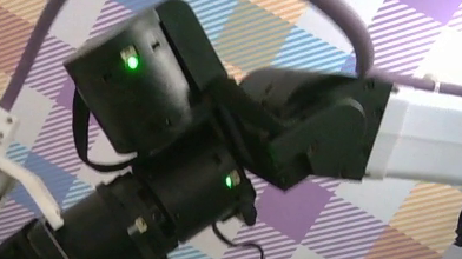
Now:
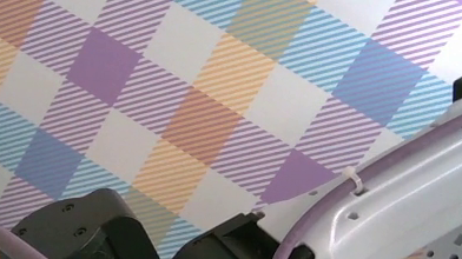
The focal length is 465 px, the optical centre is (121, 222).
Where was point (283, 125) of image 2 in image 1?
hidden
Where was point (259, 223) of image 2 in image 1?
moved
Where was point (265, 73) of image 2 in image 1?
hidden
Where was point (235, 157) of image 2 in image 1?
hidden
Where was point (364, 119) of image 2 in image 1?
hidden
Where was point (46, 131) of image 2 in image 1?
[38, 154]
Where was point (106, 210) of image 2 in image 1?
moved
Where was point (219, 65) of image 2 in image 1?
hidden
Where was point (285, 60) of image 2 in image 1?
hidden
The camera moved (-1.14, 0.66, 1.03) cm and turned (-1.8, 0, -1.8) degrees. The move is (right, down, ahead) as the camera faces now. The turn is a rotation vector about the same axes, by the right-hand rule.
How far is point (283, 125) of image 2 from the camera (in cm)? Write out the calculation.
Match in image 1: hidden, so can't triangulate
Depth by eye: about 67.1 cm
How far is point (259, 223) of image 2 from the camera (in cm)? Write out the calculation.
Match in image 1: it moved, so can't triangulate
Depth by eye: about 28.6 cm
